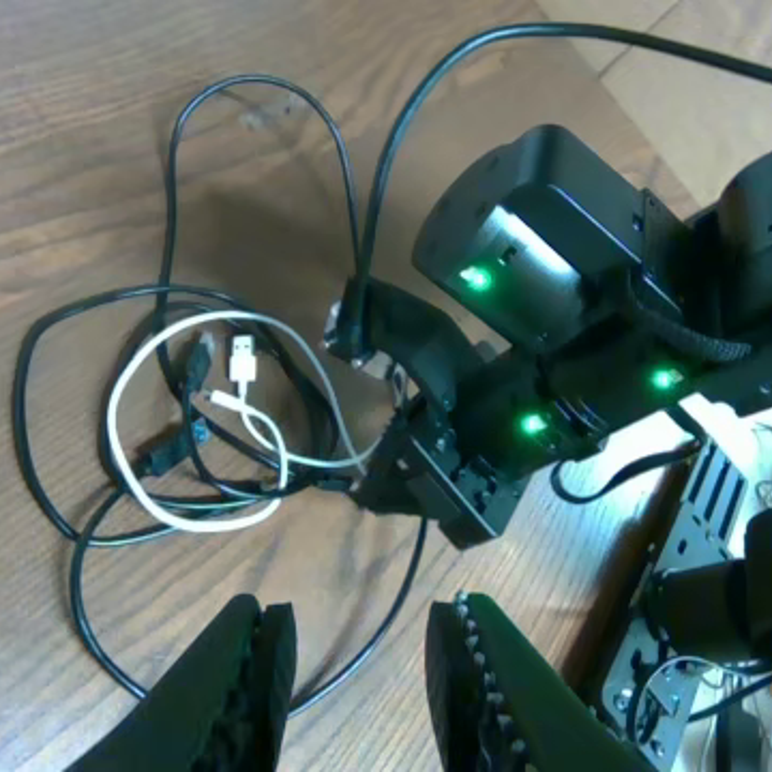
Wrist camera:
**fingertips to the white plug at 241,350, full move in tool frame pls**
Go 7.1 cm to the left, 8.9 cm down and 30.5 cm forward.

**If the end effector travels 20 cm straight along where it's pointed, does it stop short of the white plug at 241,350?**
yep

